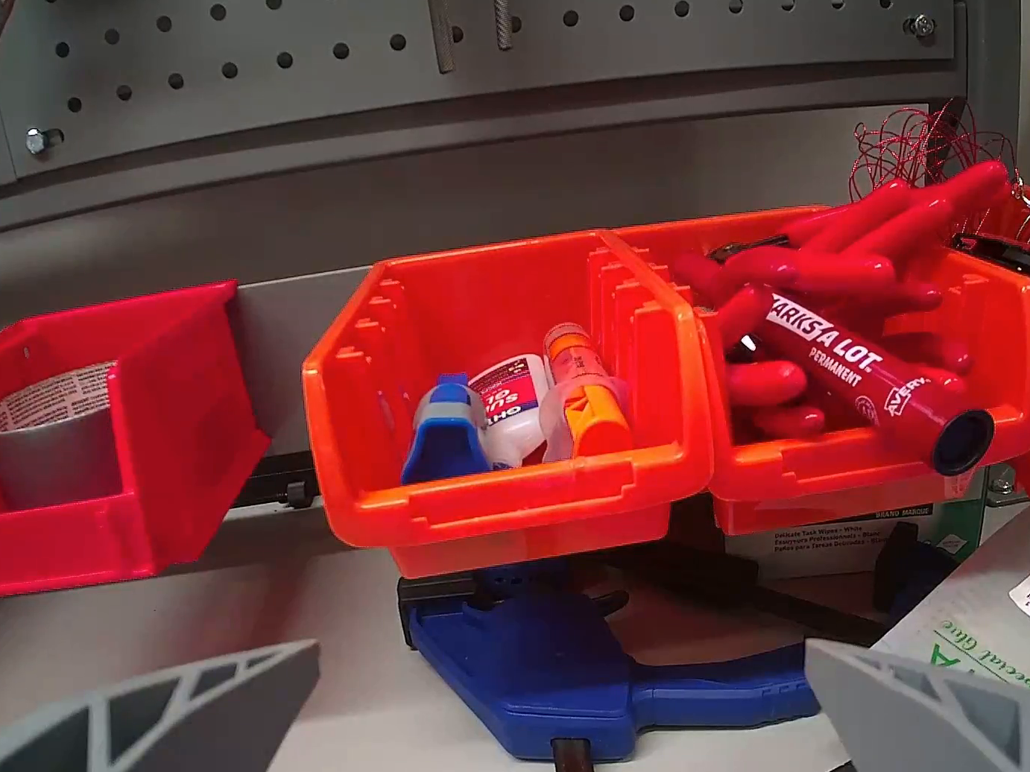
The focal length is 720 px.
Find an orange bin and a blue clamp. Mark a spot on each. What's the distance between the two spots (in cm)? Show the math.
Orange bin: at (431, 316), depth ~ 31.9 cm
Blue clamp: at (531, 655), depth ~ 27.4 cm
Difference in the image plane ~ 14.5 cm
Depth difference = 31.9 - 27.4 = 4.5 cm
Straight-line distance = sqrt(difference in the image plane**2 + depth difference**2) = sqrt(14.5**2 + 4.5**2) = 15.2 cm
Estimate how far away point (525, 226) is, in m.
0.459
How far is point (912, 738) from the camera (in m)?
0.082
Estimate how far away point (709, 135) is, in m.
0.446
